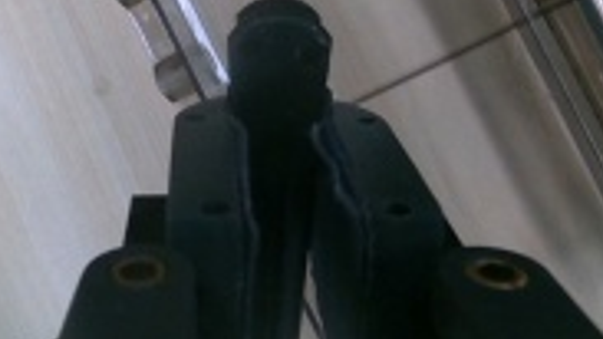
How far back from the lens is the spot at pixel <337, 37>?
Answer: 203 mm
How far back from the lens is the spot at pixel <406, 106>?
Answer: 204 mm
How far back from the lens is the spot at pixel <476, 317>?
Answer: 68 mm
